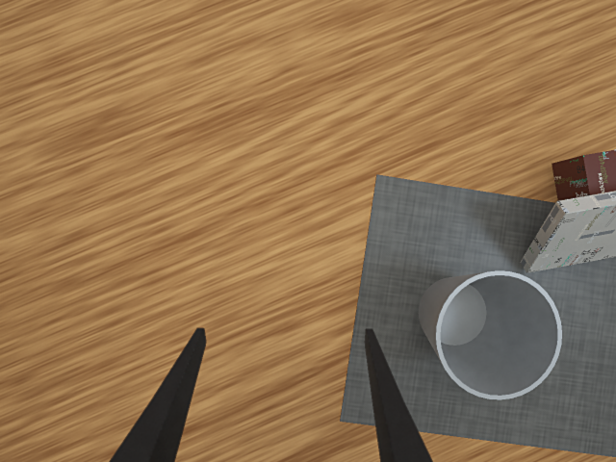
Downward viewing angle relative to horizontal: 87°
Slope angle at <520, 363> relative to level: 80°
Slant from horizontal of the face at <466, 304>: 0°
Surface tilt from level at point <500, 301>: 80°
